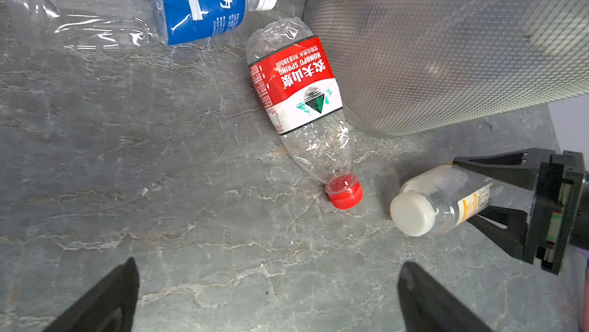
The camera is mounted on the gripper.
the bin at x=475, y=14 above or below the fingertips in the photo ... above
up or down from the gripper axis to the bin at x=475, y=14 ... up
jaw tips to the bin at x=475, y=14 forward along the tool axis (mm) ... 123
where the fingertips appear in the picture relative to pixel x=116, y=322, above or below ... above
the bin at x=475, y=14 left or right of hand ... right
